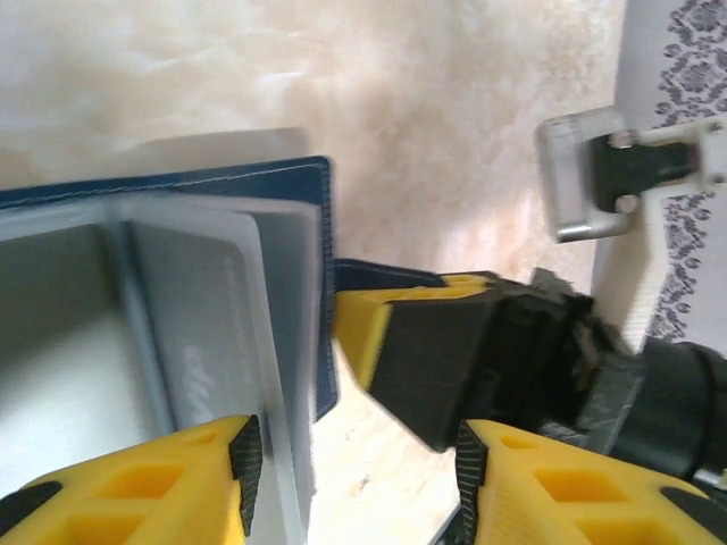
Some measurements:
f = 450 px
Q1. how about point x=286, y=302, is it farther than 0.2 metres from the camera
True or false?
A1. false

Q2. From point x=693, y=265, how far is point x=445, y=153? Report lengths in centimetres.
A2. Close to 46.0 centimetres.

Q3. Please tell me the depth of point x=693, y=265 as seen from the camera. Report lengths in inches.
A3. Approximately 20.9 inches.

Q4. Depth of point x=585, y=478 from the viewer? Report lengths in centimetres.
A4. 7.0 centimetres from the camera.

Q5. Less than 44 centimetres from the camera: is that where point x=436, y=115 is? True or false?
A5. true

